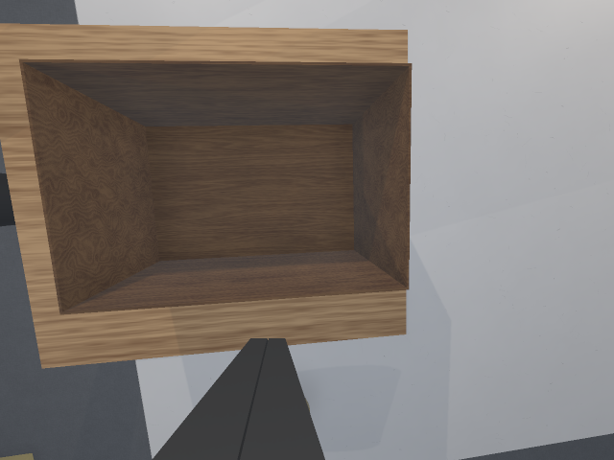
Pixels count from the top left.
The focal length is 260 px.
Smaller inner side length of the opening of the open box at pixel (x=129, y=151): 16 centimetres
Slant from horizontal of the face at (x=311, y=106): 90°
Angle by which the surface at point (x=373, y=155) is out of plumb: 0°
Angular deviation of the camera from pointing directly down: 9°
